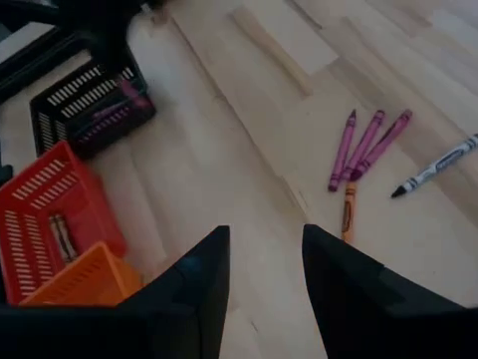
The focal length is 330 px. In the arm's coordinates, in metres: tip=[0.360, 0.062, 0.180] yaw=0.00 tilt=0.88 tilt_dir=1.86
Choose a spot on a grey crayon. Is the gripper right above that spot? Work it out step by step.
Grey crayon: pixel (469, 145)
Going straight down, the gripper lands at: (324, 302)
Offset right in the image ≈ 0.141 m
Offset up in the image ≈ 0.126 m
Image right, in the arm's axes = (cos(yaw), sin(yaw)) = (cos(0.00), sin(0.00)) = (1.000, 0.000)
Image up, in the arm's axes = (-sin(yaw), cos(yaw)) = (0.000, 1.000)
Move = offset right · image right + offset up · image up = 0.141 · (1.000, 0.000) + 0.126 · (0.000, 1.000) = (0.141, 0.126) m
New position = tip + move = (0.360, 0.062) + (0.141, 0.126) = (0.501, 0.188) m
Length of the move = √(0.141² + 0.126²) = 0.189 m
Lined up (within 0.02 m)? 0.189 ≥ 0.02, so no
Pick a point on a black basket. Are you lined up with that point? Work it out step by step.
Black basket: pixel (67, 108)
Going straight down, the gripper lands at: (324, 302)
Offset right in the image ≈ -0.317 m
Offset up in the image ≈ 0.265 m
Image right, in the arm's axes = (cos(yaw), sin(yaw)) = (cos(0.00), sin(0.00)) = (1.000, 0.000)
Image up, in the arm's axes = (-sin(yaw), cos(yaw)) = (0.000, 1.000)
Move = offset right · image right + offset up · image up = -0.317 · (1.000, 0.000) + 0.265 · (0.000, 1.000) = (-0.317, 0.265) m
New position = tip + move = (0.360, 0.062) + (-0.317, 0.265) = (0.043, 0.327) m
Length of the move = √((-0.317)² + 0.265²) = 0.413 m
Lined up (within 0.02 m)? 0.413 ≥ 0.02, so no
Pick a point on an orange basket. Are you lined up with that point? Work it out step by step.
Orange basket: pixel (98, 280)
Going straight down, the gripper lands at: (324, 302)
Offset right in the image ≈ -0.213 m
Offset up in the image ≈ 0.025 m
Image right, in the arm's axes = (cos(yaw), sin(yaw)) = (cos(0.00), sin(0.00)) = (1.000, 0.000)
Image up, in the arm's axes = (-sin(yaw), cos(yaw)) = (0.000, 1.000)
Move = offset right · image right + offset up · image up = -0.213 · (1.000, 0.000) + 0.025 · (0.000, 1.000) = (-0.213, 0.025) m
New position = tip + move = (0.360, 0.062) + (-0.213, 0.025) = (0.147, 0.087) m
Length of the move = √((-0.213)² + 0.025²) = 0.214 m
Lined up (within 0.02 m)? 0.214 ≥ 0.02, so no
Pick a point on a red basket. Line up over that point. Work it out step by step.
Red basket: pixel (56, 187)
Going straight down, the gripper lands at: (324, 302)
Offset right in the image ≈ -0.304 m
Offset up in the image ≈ 0.142 m
Image right, in the arm's axes = (cos(yaw), sin(yaw)) = (cos(0.00), sin(0.00)) = (1.000, 0.000)
Image up, in the arm's axes = (-sin(yaw), cos(yaw)) = (0.000, 1.000)
Move = offset right · image right + offset up · image up = -0.304 · (1.000, 0.000) + 0.142 · (0.000, 1.000) = (-0.304, 0.142) m
New position = tip + move = (0.360, 0.062) + (-0.304, 0.142) = (0.056, 0.204) m
Length of the move = √((-0.304)² + 0.142²) = 0.336 m
Already lined up (within 0.02 m)? 0.336 ≥ 0.02, so no
